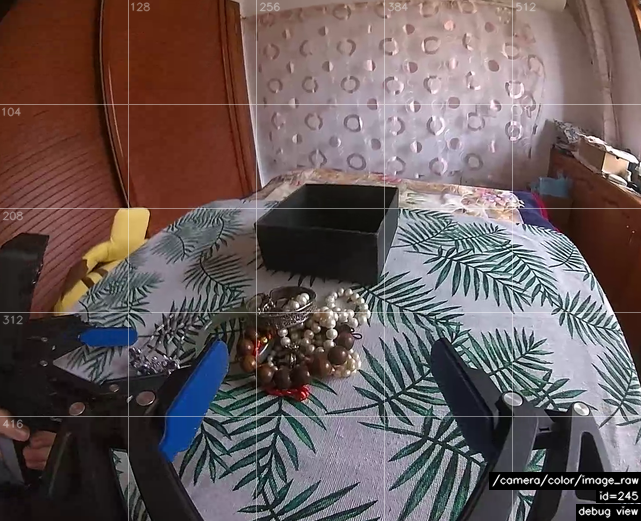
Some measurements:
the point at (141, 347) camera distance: 21.7 centimeters
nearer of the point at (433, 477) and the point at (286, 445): the point at (433, 477)
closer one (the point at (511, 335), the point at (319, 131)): the point at (511, 335)
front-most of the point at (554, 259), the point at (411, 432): the point at (411, 432)
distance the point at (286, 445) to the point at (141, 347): 17.6 centimeters
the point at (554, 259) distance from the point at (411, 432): 28.7 centimeters
